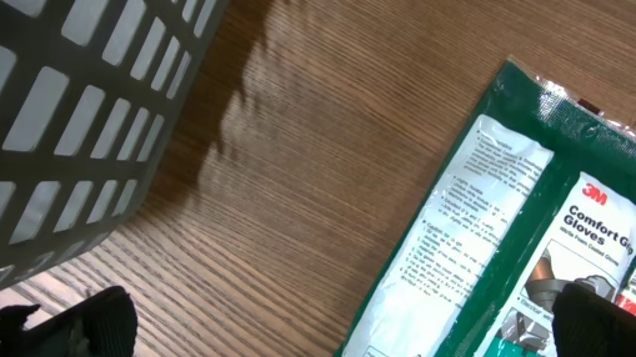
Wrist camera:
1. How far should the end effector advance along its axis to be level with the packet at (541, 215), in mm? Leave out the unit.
137
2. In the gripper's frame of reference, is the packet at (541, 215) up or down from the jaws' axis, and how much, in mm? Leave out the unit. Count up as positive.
-63
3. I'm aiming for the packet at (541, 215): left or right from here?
right
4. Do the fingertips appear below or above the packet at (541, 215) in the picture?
below
